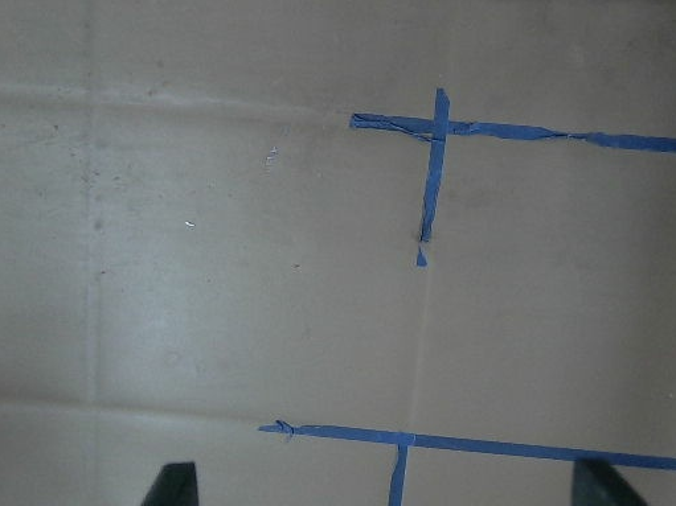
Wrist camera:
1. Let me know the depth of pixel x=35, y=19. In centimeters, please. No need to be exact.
44 centimeters.
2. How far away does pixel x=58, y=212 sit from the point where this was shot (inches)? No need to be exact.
18 inches.
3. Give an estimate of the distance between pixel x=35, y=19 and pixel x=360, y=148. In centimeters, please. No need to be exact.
25 centimeters.
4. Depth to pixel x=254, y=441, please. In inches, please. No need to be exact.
19 inches.
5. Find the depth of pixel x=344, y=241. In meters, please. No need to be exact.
0.46 meters.
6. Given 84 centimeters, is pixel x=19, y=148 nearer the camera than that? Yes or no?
Yes.
